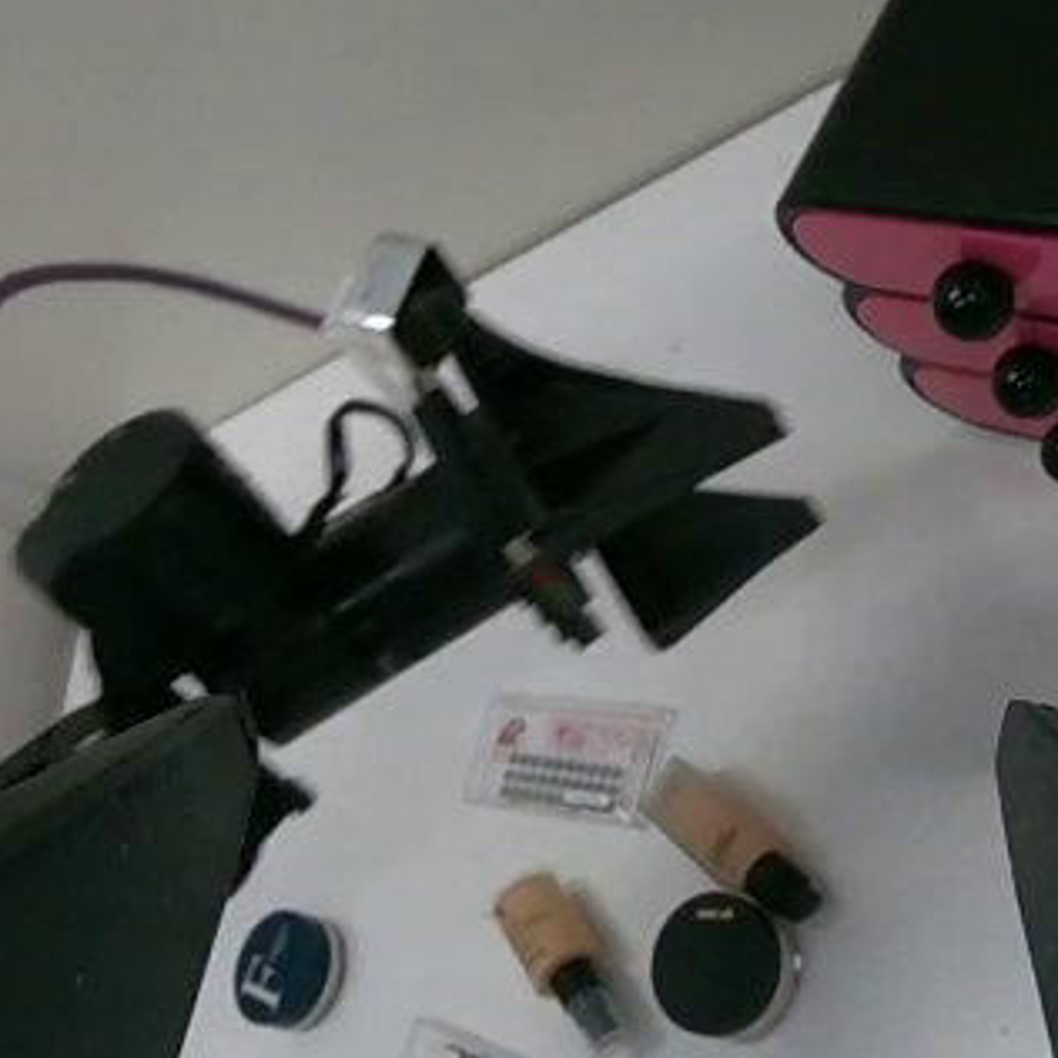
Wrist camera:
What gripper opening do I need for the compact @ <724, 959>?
6.7 cm
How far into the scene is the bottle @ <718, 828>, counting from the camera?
59.3 cm
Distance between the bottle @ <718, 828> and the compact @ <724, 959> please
5.7 cm
